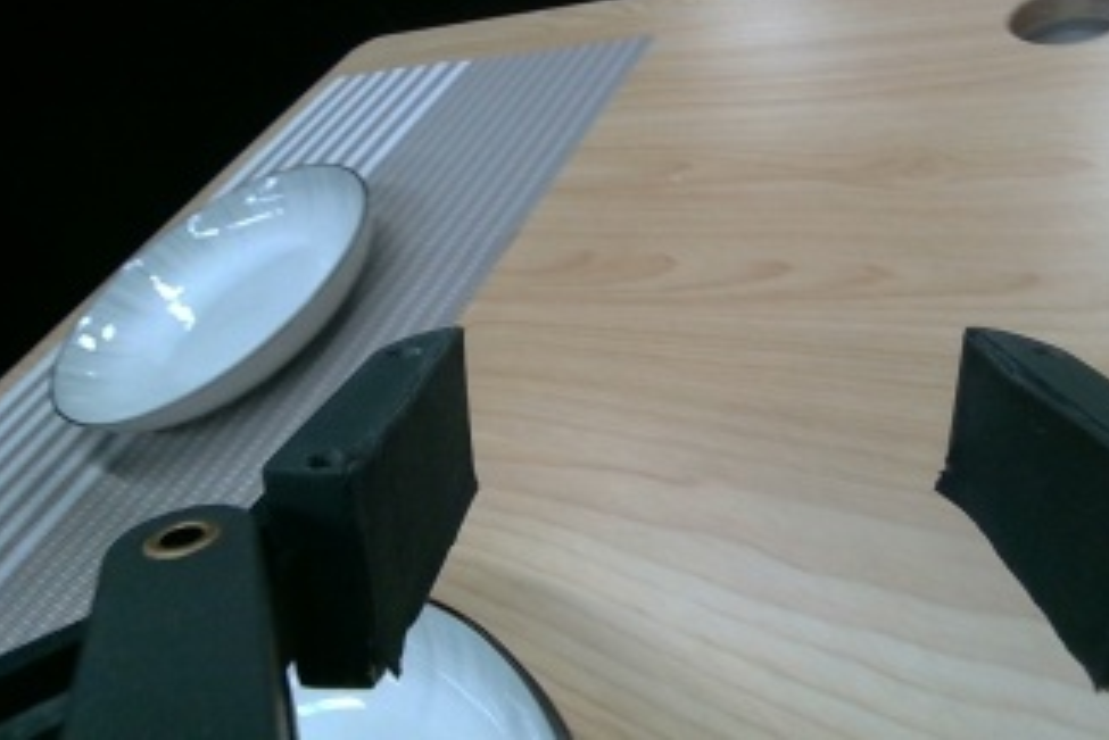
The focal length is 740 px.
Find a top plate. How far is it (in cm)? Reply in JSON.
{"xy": [226, 291], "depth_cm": 42.6}
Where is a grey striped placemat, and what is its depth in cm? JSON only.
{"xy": [458, 134], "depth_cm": 45.6}
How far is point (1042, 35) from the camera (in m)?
0.324
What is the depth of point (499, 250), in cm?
35.6
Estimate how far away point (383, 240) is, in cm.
40.1
